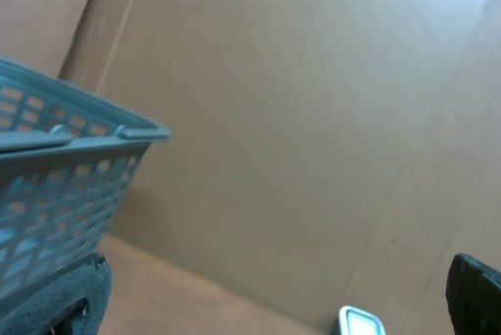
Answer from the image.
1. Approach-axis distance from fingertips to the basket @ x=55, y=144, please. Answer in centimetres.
approx. 15.1 cm
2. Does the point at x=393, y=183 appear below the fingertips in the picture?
no
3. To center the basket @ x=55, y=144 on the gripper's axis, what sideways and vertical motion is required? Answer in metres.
left by 0.169 m and down by 0.025 m
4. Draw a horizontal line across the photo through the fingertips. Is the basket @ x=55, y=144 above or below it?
above
